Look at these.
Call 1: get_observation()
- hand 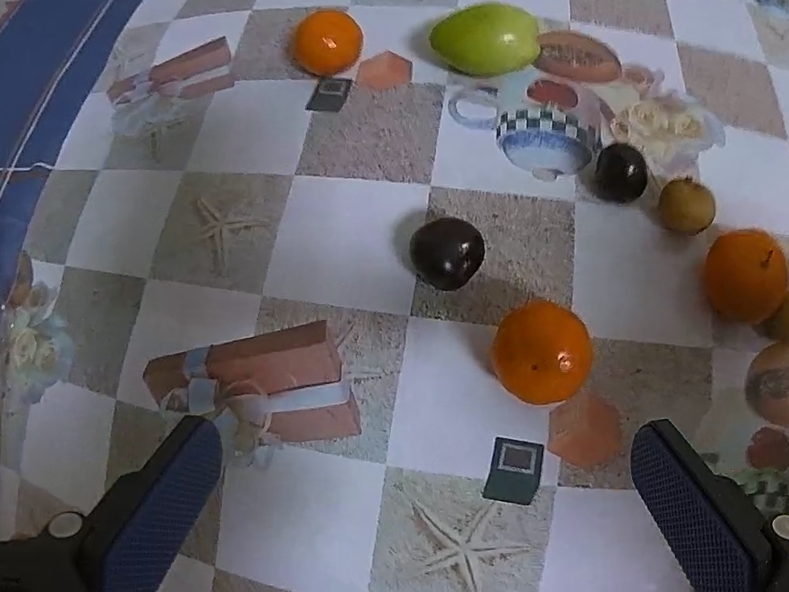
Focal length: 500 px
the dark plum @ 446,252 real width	3.0 cm
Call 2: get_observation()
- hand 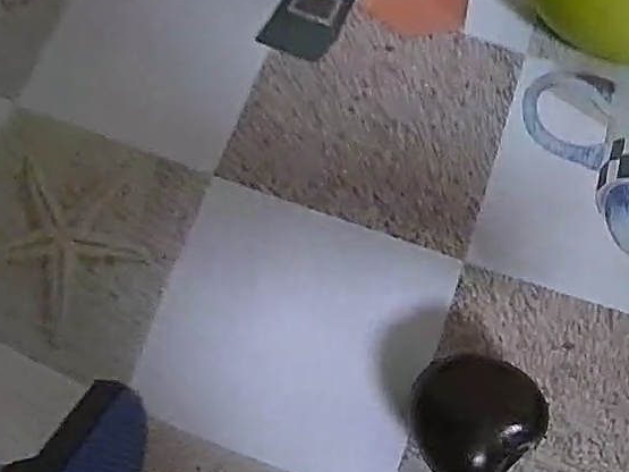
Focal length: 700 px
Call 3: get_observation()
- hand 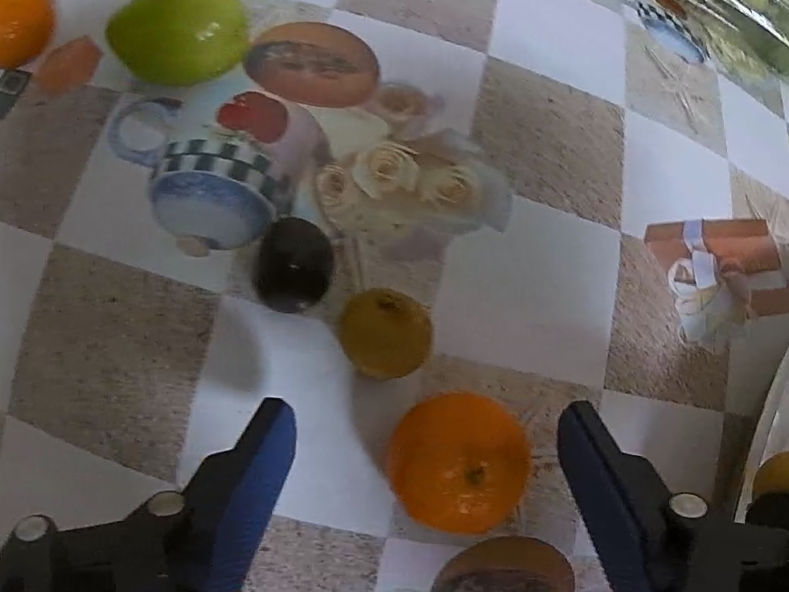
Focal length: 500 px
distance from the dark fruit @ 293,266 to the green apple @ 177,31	8.9 cm
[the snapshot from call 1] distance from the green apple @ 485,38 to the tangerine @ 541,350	15.0 cm
